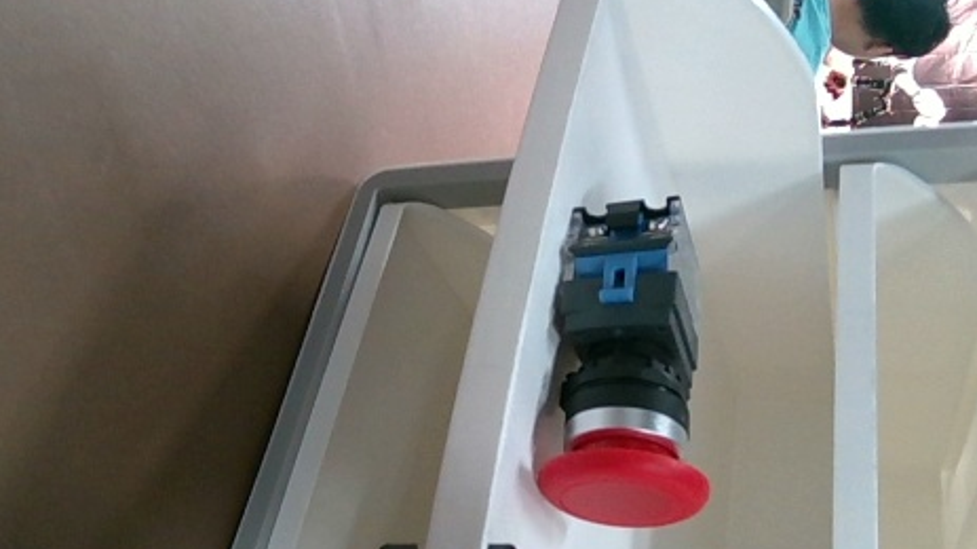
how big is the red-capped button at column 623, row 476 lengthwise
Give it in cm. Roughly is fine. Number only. 4
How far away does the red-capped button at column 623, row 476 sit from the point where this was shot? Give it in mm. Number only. 173
